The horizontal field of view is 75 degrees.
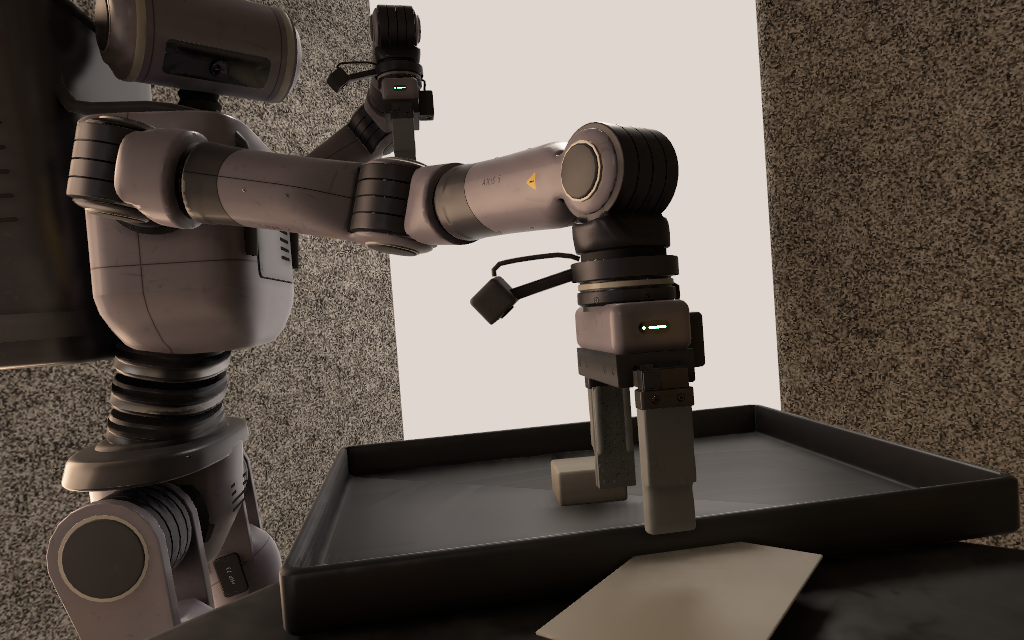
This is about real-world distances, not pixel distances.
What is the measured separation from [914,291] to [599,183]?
1.384m

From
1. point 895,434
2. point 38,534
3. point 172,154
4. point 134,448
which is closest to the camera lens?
point 172,154

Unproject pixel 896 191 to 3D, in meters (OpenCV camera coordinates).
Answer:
(0.871, -0.291, 1.504)

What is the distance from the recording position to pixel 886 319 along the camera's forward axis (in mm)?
1534

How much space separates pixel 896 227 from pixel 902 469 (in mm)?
1138

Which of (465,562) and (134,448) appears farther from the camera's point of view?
(134,448)

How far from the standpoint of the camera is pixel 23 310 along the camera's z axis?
2.569ft

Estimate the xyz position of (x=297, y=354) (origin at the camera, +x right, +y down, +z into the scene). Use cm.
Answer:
(-86.7, 13.9, 268.4)

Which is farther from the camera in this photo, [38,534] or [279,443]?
[279,443]

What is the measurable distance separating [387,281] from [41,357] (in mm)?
2302

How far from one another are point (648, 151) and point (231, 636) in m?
0.388

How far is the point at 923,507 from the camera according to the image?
17.65 inches

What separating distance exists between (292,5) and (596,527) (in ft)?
9.267

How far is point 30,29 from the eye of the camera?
2.478ft

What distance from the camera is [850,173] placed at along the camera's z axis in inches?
61.34

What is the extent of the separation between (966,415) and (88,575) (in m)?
1.633

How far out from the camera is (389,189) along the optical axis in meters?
0.619

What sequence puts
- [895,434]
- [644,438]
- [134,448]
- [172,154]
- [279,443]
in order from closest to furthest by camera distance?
[644,438], [172,154], [134,448], [895,434], [279,443]

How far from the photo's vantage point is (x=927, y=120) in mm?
1460

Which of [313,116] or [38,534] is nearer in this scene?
[38,534]

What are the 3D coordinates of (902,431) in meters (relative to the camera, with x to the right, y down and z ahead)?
(0.899, 0.257, 1.530)

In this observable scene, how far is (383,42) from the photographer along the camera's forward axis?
3.095ft

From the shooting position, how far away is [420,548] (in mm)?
498
